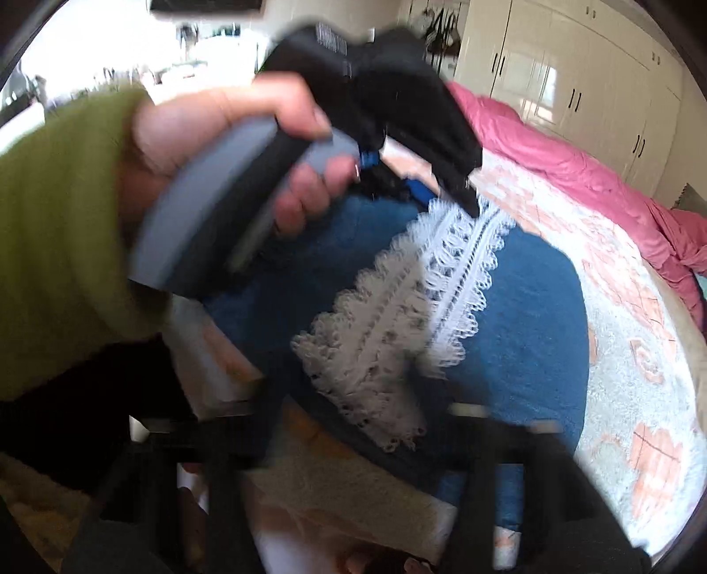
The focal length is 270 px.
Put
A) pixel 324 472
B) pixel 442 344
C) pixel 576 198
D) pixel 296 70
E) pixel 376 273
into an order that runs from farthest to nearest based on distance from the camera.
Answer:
pixel 576 198 > pixel 376 273 > pixel 442 344 > pixel 324 472 > pixel 296 70

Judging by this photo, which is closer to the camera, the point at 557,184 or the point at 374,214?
the point at 374,214

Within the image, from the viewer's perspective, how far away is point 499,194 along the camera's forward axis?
356 mm

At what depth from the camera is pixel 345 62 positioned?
7.9 centimetres

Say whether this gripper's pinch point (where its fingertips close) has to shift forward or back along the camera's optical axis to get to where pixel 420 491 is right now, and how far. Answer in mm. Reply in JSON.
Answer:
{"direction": "back", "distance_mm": 34}

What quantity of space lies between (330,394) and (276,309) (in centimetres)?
5.5

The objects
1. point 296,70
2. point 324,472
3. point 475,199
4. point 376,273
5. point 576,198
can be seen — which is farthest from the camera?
point 576,198

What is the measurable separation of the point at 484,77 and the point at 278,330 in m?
2.892

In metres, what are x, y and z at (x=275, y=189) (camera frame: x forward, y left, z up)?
(0.095, 0.029, 0.038)

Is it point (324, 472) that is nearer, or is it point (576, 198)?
point (324, 472)

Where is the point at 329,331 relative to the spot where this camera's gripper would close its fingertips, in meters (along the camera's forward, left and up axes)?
(0.006, 0.012, 0.016)

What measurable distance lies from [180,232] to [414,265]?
0.129 metres

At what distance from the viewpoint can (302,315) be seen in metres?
0.142

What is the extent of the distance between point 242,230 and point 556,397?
0.182m

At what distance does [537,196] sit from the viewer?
16.44 inches

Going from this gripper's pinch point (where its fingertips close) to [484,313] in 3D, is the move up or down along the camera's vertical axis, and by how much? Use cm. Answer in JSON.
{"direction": "up", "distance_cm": 2.3}

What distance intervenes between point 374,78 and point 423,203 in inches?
4.74

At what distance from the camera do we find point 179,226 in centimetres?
7.5

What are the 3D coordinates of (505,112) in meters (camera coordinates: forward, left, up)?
(1.127, -0.890, 1.029)

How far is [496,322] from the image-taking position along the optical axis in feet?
0.479

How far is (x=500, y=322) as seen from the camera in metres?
0.146

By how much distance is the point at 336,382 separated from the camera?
12.1 centimetres

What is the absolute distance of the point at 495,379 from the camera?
0.122m

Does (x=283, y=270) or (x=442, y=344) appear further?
(x=283, y=270)

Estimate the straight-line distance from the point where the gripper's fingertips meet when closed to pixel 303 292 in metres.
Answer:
0.050

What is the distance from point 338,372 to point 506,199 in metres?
0.372

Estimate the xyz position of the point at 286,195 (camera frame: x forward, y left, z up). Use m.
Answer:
(0.110, 0.028, 0.041)
